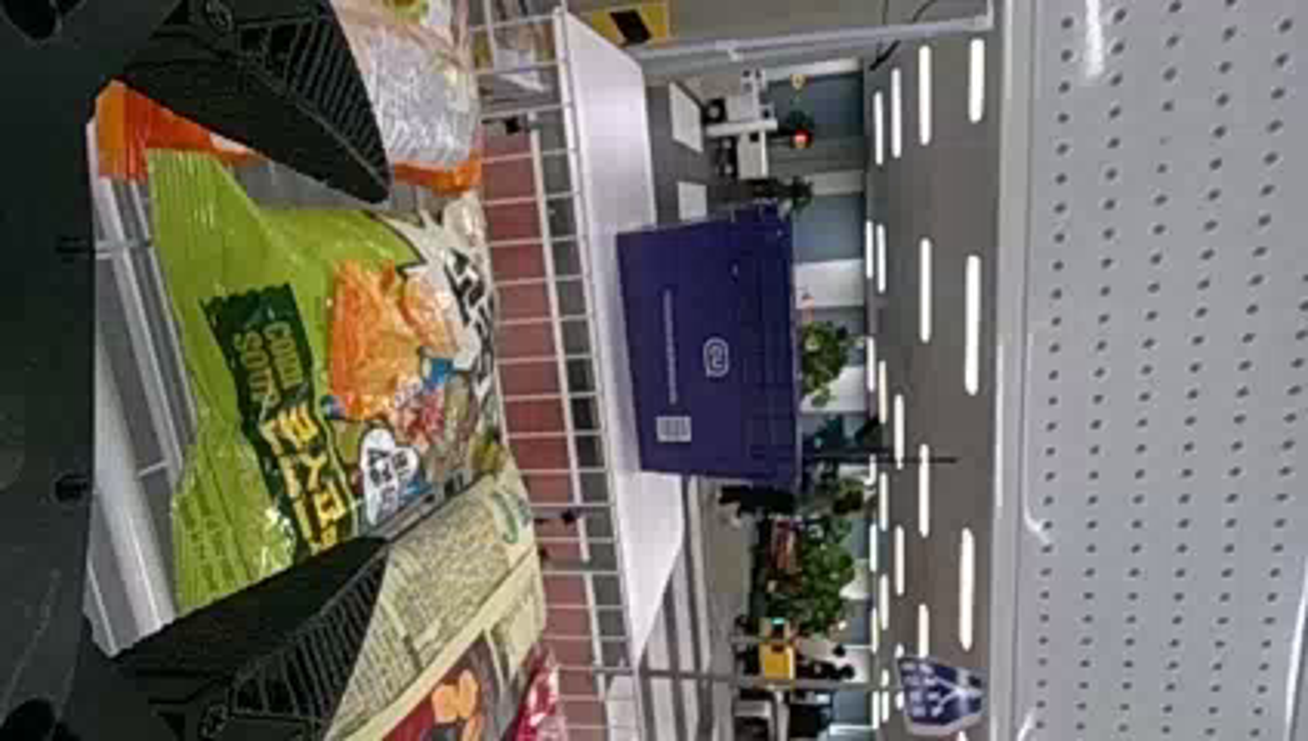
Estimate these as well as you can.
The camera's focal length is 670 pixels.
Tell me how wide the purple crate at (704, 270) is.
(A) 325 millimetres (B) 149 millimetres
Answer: A
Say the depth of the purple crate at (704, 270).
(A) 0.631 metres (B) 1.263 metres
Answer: B
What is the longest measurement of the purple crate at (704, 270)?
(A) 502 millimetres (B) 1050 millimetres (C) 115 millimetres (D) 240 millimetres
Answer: A
